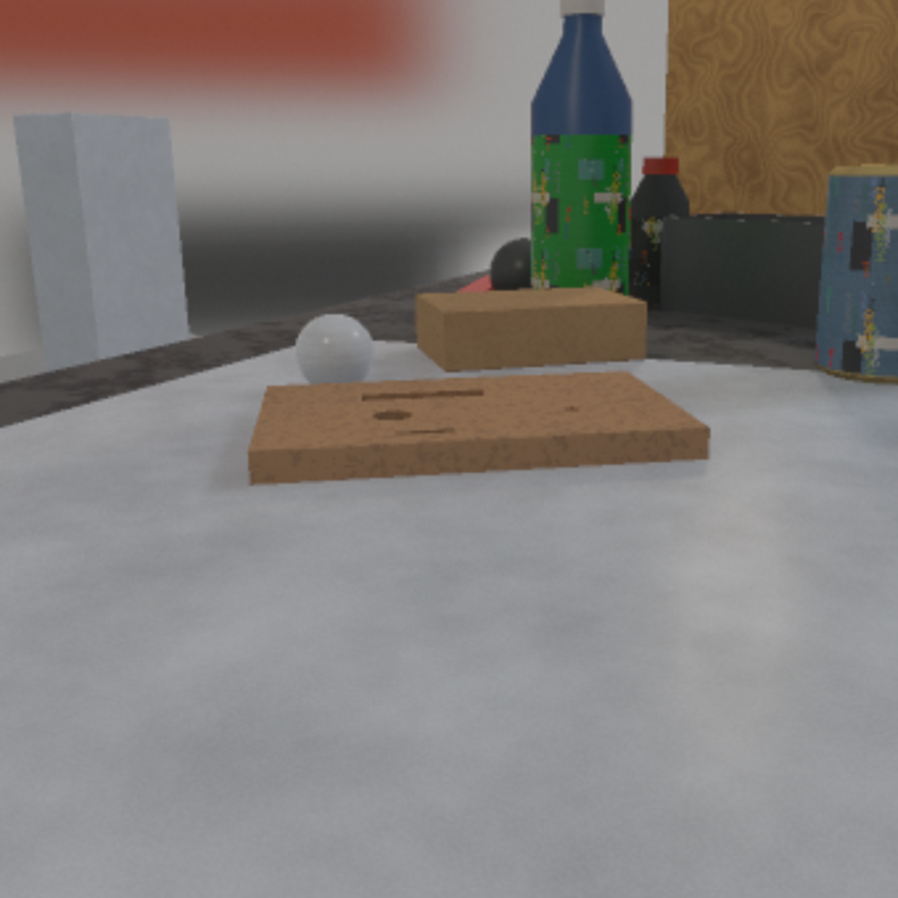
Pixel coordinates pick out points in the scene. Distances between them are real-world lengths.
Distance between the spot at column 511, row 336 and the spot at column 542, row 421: 6.8 in
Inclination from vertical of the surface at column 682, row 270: 0°
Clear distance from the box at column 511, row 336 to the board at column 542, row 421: 3.0 in
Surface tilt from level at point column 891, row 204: 90°
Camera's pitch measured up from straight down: 74°
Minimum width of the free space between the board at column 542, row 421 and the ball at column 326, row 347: 0.8 in
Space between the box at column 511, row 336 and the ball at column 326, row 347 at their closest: 2.0 in
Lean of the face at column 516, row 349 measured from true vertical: 0°
